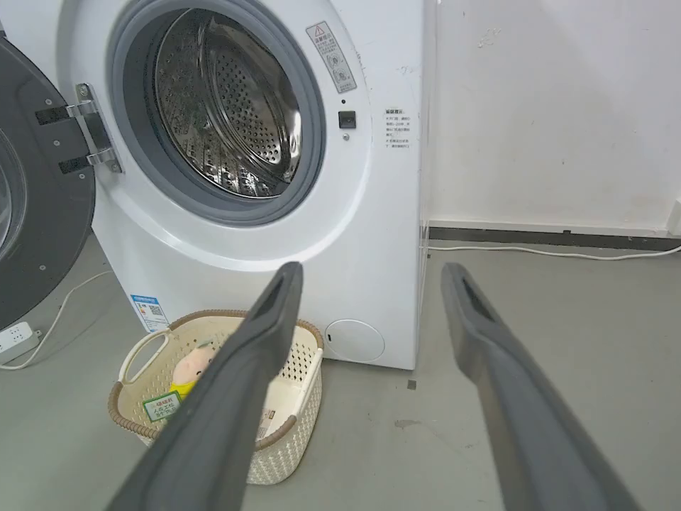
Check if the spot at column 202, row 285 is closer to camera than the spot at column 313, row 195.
no

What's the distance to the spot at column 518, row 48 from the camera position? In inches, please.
around 30.1 in

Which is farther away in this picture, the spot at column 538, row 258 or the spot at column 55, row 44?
the spot at column 538, row 258

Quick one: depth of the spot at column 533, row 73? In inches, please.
around 30.8 in

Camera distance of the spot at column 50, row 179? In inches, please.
around 20.6 in

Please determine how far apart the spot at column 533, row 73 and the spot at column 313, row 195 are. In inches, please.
around 25.7 in

